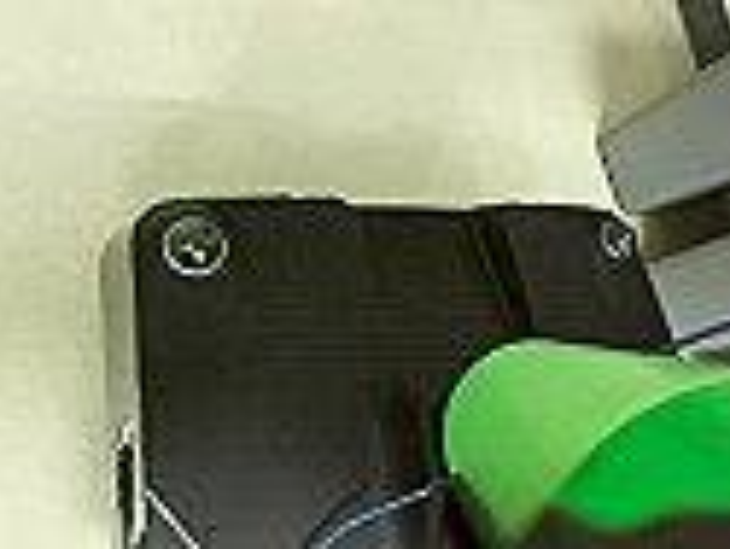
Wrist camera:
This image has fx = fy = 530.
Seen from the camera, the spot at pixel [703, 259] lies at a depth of 94cm.
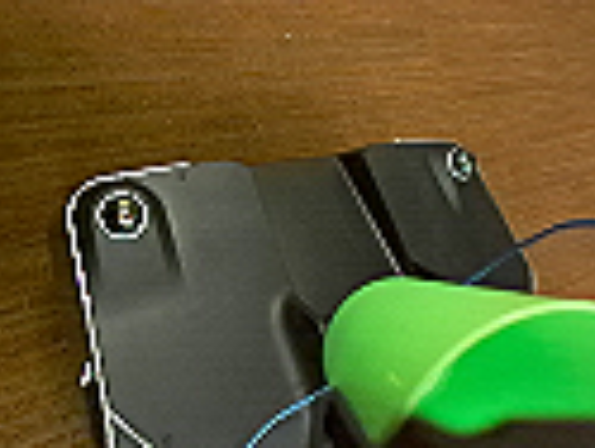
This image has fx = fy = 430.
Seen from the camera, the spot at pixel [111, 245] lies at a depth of 46cm.
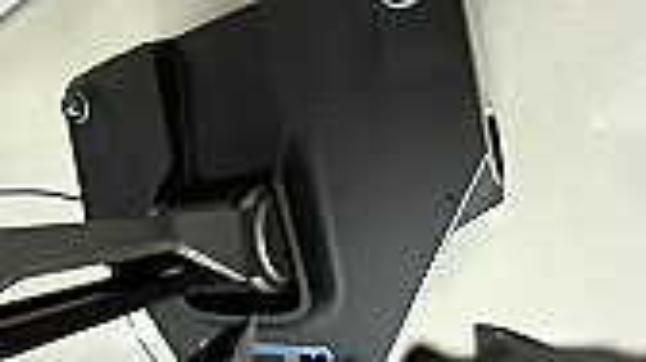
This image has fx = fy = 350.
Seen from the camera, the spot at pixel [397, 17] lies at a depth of 37cm.
